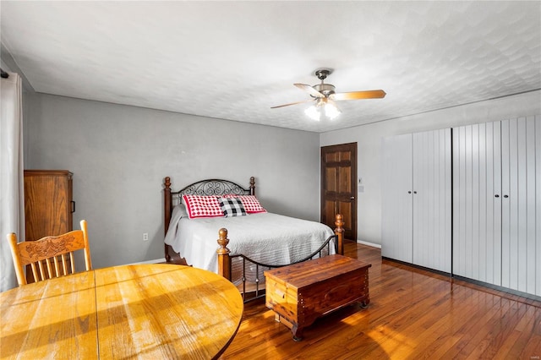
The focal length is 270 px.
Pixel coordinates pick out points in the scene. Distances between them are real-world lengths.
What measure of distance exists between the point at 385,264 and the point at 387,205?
928mm

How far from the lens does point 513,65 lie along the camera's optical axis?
8.43 ft

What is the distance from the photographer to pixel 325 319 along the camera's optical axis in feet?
8.18

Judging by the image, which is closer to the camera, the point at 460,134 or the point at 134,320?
the point at 134,320

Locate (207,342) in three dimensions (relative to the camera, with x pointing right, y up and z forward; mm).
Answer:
(-204, -527, 864)

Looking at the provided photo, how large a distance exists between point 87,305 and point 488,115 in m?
4.78

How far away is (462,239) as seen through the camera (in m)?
3.50

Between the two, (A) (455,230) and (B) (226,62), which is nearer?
(B) (226,62)

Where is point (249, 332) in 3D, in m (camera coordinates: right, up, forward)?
(-0.18, -1.31, 2.29)

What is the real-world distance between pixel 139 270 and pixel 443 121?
4541 millimetres

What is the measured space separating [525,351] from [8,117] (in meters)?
4.53

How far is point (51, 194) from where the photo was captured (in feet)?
8.97

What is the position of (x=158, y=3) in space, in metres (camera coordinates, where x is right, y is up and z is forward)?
(-0.71, 1.11, 1.68)

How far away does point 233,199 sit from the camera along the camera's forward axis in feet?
14.3

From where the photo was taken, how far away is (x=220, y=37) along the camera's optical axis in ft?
6.84

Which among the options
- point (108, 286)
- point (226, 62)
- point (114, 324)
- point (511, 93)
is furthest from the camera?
point (511, 93)

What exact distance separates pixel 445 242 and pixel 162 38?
13.5ft

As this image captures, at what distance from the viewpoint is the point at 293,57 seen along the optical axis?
2418mm

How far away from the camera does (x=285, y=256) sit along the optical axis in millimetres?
2895

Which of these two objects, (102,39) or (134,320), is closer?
(134,320)

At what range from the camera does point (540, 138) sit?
9.52 ft

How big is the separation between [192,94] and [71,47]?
4.52 ft

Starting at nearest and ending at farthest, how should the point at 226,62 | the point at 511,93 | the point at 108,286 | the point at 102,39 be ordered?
the point at 108,286
the point at 102,39
the point at 226,62
the point at 511,93
